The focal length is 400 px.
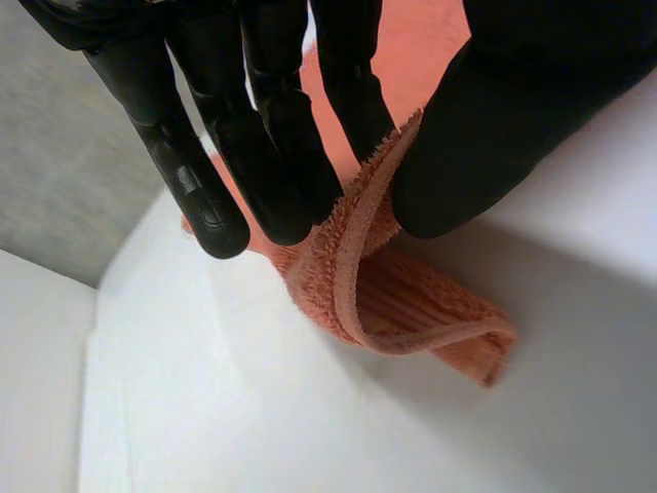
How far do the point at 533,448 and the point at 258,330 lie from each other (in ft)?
0.547

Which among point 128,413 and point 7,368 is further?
point 7,368

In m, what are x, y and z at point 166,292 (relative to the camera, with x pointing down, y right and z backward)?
(0.042, -0.161, -0.397)

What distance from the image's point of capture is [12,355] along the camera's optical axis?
0.407 metres

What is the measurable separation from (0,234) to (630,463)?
28.82 inches

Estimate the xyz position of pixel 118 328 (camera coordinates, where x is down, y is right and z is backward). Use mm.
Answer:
(88, -237, -450)

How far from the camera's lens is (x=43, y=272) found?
1.930ft

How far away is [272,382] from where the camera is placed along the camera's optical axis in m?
0.219

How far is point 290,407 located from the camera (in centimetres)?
20.1

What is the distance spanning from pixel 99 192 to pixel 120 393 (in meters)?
0.378

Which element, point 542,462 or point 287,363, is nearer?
point 542,462

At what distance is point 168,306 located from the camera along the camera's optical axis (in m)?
0.373

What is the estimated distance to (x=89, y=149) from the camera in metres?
0.587

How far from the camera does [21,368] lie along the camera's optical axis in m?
0.400

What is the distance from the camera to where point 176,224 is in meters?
0.493

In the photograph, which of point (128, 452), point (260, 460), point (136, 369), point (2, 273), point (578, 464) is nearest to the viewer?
point (578, 464)

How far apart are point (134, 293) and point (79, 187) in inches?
9.41

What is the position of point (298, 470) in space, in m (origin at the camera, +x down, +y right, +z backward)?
(0.099, -0.014, -0.180)

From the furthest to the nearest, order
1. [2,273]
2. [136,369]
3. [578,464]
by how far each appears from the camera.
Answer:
[2,273] > [136,369] > [578,464]

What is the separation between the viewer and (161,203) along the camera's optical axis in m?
0.604

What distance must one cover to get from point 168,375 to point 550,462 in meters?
0.267

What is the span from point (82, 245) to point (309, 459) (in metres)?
0.599
